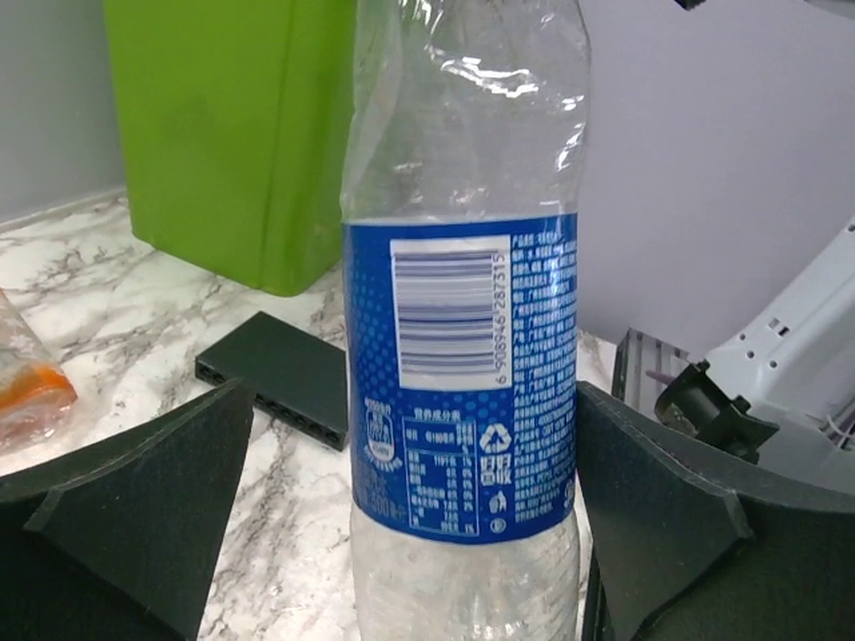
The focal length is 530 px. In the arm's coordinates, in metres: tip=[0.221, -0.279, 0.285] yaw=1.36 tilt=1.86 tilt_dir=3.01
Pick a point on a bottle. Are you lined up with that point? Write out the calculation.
Bottle: at (464, 163)
Spot straight below the gripper: (408, 393)
Offset right in the image ~ -0.004 m
Offset up in the image ~ -0.009 m (as if seen from straight overhead; perspective puts the point's pixel above the landing spot)
Image right, in the arm's axes = (cos(yaw), sin(yaw)) = (cos(1.36), sin(1.36)) = (0.209, 0.978)
Image up, in the arm's axes = (-sin(yaw), cos(yaw)) = (-0.978, 0.209)
Move = offset right * image right + offset up * image up = -0.004 * (0.209, 0.978) + (-0.009) * (-0.978, 0.209) = (0.008, -0.006) m
Goal = tip + move = (0.221, -0.279) + (0.008, -0.006) = (0.229, -0.285) m
Length of the move = sqrt(0.008**2 + (-0.006)**2) = 0.010 m
Lined up (within 0.02 m)? 0.010 < 0.02, so yes
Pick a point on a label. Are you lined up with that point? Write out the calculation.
Label: at (461, 310)
Spot straight below the gripper: (408, 393)
Offset right in the image ~ 0.003 m
Offset up in the image ~ -0.022 m (as if seen from straight overhead; perspective puts the point's pixel above the landing spot)
Image right, in the arm's axes = (cos(yaw), sin(yaw)) = (cos(1.36), sin(1.36)) = (0.209, 0.978)
Image up, in the arm's axes = (-sin(yaw), cos(yaw)) = (-0.978, 0.209)
Move = offset right * image right + offset up * image up = 0.003 * (0.209, 0.978) + (-0.022) * (-0.978, 0.209) = (0.022, -0.002) m
Goal = tip + move = (0.221, -0.279) + (0.022, -0.002) = (0.243, -0.281) m
Length of the move = sqrt(0.022**2 + (-0.002)**2) = 0.022 m
Lined up (within 0.02 m)? 0.022 >= 0.02, so no
